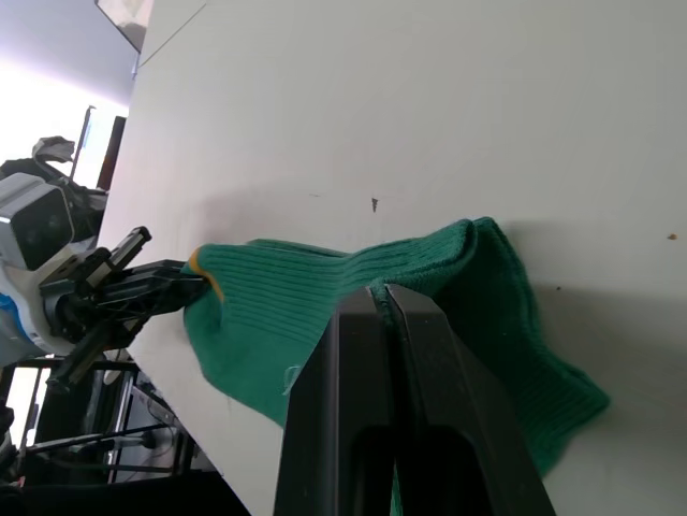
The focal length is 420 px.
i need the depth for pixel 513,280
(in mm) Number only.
116
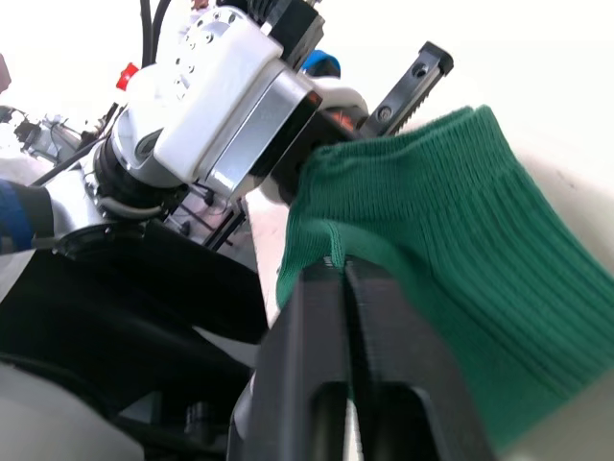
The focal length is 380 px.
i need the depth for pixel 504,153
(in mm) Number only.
122
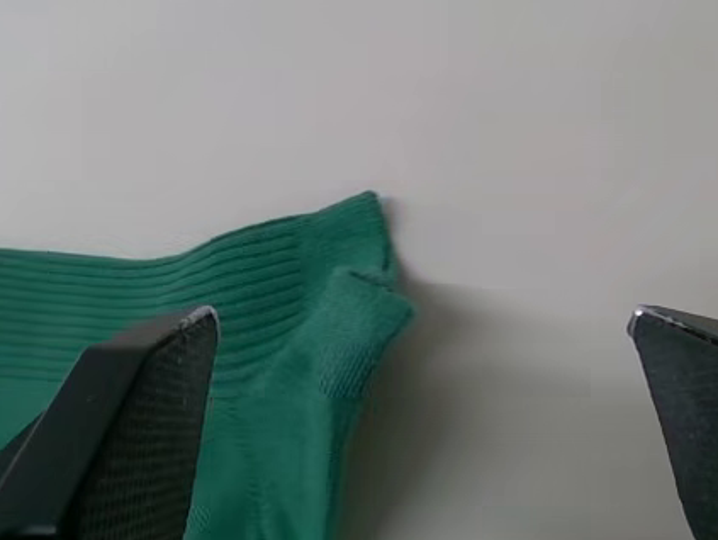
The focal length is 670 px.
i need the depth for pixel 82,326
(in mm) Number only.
181
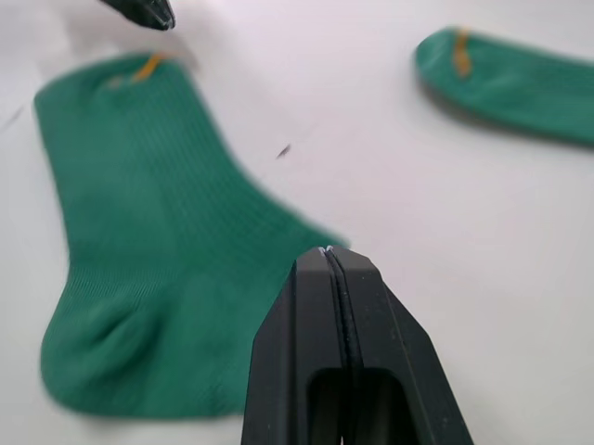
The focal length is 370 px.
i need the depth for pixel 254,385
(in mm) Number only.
58
